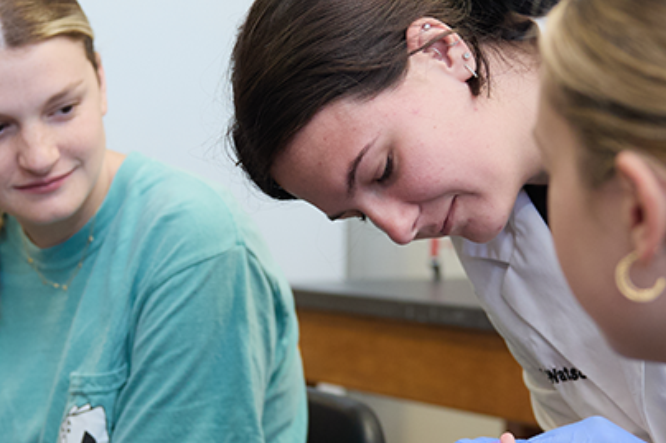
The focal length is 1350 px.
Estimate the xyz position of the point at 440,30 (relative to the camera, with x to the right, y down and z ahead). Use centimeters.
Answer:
(9, -16, 112)

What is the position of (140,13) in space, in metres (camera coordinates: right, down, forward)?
(-0.41, -0.44, 2.88)

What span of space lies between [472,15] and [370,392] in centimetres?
126

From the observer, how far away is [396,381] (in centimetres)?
225

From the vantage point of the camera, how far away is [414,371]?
221 cm

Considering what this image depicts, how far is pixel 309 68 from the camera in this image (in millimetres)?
1068

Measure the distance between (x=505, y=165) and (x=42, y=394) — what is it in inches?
21.1

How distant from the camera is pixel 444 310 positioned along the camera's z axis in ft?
6.88

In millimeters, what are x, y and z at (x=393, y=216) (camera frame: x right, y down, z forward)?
(48, -4, 1091)

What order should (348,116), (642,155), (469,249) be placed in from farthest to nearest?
(469,249) → (348,116) → (642,155)

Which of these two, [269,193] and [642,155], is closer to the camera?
[642,155]

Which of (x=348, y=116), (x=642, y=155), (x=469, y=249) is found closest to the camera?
(x=642, y=155)

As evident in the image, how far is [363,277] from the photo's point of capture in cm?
317

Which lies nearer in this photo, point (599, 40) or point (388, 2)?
point (599, 40)

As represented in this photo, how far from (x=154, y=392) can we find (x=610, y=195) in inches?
27.8

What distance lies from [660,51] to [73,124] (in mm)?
861

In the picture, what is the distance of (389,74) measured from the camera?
1083 mm

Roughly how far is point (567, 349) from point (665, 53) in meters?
0.73

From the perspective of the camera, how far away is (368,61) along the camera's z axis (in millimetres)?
1074

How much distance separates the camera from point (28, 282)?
1.41 metres

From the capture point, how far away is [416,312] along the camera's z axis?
7.12ft

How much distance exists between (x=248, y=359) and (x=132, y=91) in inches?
67.2
